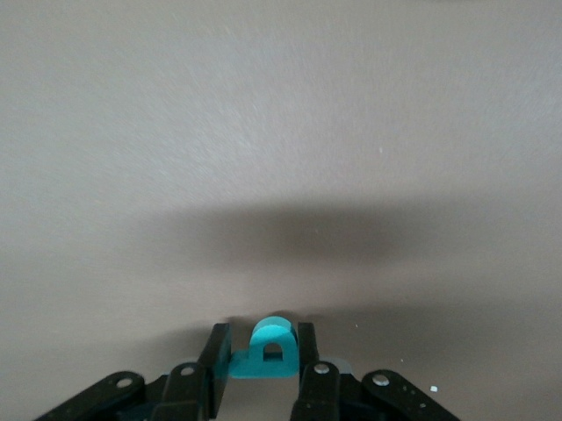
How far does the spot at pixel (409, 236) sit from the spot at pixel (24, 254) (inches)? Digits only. 7.4
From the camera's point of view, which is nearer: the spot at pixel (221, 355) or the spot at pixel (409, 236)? spot at pixel (221, 355)
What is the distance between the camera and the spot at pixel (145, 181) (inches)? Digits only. 6.4
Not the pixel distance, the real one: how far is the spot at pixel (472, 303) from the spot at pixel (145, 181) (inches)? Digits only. 6.8
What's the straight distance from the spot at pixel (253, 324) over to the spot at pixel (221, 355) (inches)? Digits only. 1.2
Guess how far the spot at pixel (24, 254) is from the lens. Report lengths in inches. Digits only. 6.4
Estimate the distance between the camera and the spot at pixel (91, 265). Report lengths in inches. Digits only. 6.5
